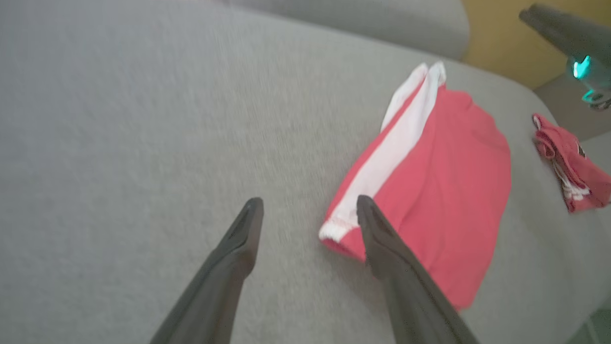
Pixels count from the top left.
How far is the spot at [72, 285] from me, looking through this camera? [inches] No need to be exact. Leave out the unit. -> 5
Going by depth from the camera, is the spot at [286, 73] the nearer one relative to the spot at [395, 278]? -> No
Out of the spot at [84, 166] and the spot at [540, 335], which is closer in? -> spot at [84, 166]
